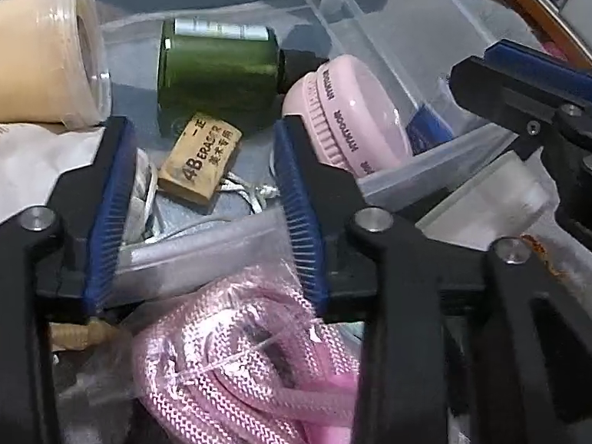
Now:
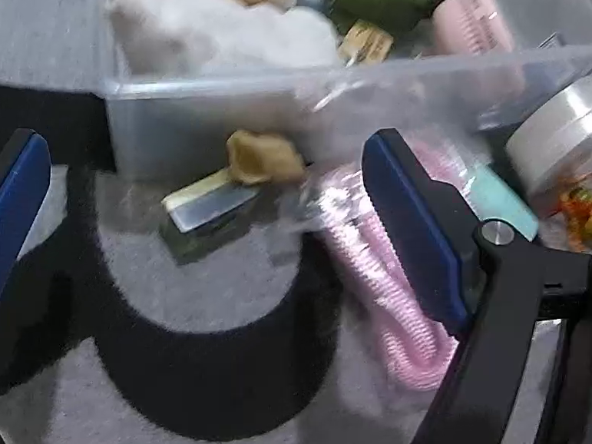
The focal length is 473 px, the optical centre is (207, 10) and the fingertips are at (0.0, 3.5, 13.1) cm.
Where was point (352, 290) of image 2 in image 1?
out of view
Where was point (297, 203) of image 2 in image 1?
[110, 367]
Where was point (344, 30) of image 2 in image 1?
[177, 131]
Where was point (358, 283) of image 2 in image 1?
out of view
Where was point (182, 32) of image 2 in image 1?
out of view
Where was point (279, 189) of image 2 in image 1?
[85, 353]
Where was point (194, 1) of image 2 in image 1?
out of view
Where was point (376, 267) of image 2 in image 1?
[208, 435]
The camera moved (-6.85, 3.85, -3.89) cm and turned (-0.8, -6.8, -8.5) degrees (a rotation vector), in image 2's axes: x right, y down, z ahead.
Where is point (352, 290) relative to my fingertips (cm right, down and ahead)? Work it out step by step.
Same point in image 1: out of view, so can't triangulate
Estimated depth: about 14.6 cm
Right of the camera: about 5.3 cm
Down from the camera: about 10.3 cm
Offset = (right, down, depth) - fingertips = (5.3, 10.3, 14.6) - (0.0, 3.5, 13.1) = (5.3, 6.8, 1.5) cm
Between the fingers? no
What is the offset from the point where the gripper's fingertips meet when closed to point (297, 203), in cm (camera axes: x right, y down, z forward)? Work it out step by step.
Same point in image 1: (110, 367)
Lens distortion: too large to triangulate
Estimated depth: about 16.4 cm
Right of the camera: about 3.4 cm
Down from the camera: about 7.2 cm
Offset = (right, down, depth) - fingertips = (3.4, 7.2, 16.4) - (0.0, 3.5, 13.1) = (3.4, 3.7, 3.3) cm
Between the fingers? no
